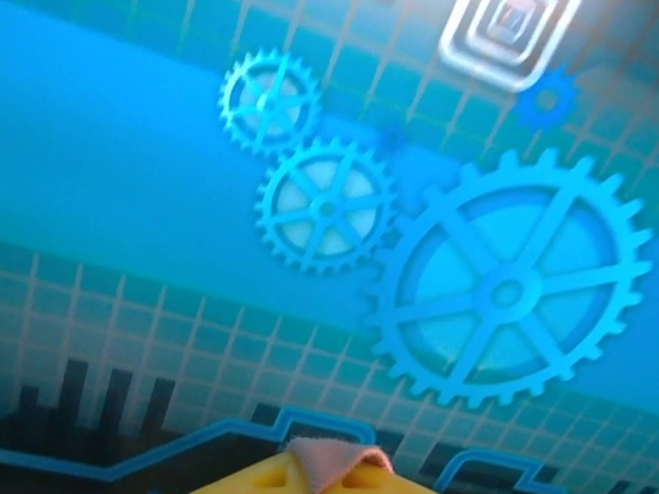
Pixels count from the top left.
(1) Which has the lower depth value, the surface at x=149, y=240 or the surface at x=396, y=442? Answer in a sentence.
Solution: It looks like the surface at x=149, y=240 is nearer.
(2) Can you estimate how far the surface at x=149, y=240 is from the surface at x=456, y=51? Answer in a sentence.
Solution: That's roughly 29.7 cm.
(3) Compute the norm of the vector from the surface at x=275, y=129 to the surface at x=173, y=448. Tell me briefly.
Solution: About 36.0 cm, straight-line.
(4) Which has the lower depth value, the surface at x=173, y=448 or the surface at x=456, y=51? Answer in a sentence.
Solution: The surface at x=456, y=51 is closer to the camera.
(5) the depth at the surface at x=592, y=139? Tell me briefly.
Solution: 48.5 cm from the camera.
